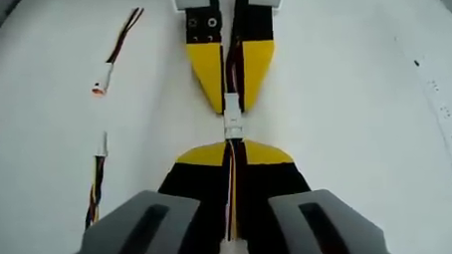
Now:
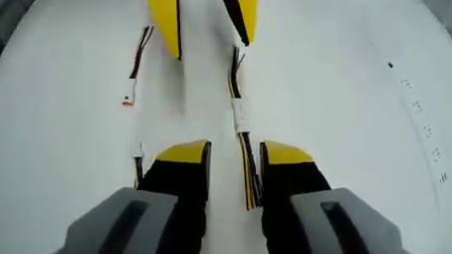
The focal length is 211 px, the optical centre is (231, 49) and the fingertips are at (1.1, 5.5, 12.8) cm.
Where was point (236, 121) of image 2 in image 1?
[226, 123]
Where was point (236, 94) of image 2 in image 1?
[230, 87]
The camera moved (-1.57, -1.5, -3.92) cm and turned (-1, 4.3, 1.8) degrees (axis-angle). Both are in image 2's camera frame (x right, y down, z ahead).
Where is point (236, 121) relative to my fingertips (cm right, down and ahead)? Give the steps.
In image 1: (226, 123)
Lens distortion: small
Corrected for the turn = (226, 123) rotated by (1, -4.3, -1.8) degrees = (212, 120)
Parallax in x = 212 - 236 = -24 px
Pixels from centre = 212 - 231 = -19 px
Depth = (focal length × move right - pixels from centre × move ahead) / parallax = (211 × (-1.57) - (-19) × (-3.92)) / (-24) = (-331.27 - 74.48) / (-24) = -405.75 / (-24) = 16.9 cm
Right of the camera ≈ 0.4 cm
Down from the camera ≈ 6.0 cm
From the fingertips = (right, down, depth) - fingertips = (0.4, 6.0, 16.9) - (1.1, 5.5, 12.8) = (-0.7, 0.5, 4.1) cm
If I closed now, would that point be between the fingertips? no
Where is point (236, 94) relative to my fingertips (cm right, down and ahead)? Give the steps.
In image 1: (230, 87)
Lens distortion: small
Corrected for the turn = (230, 87) rotated by (1, -4.3, -1.8) degrees = (215, 84)
Parallax in x = 215 - 236 = -21 px
Pixels from centre = 215 - 231 = -16 px
Depth = (focal length × move right - pixels from centre × move ahead) / parallax = (211 × (-1.57) - (-16) × (-3.92)) / (-21) = (-331.27 - 62.72) / (-21) = -393.99 / (-21) = 18.8 cm
Right of the camera = (x - centre x) × depth / focal length = (236 - 231) × 18.8 / 211 = 0.4 cm
Down from the camera = (y - centre y) × depth / focal length = (94 - 49) × 18.8 / 211 = 4.0 cm
From the fingertips = (right, down, depth) - fingertips = (0.4, 4.0, 18.8) - (1.1, 5.5, 12.8) = (-0.7, -1.5, 6.0) cm
If I closed now, would that point be between the fingertips? no
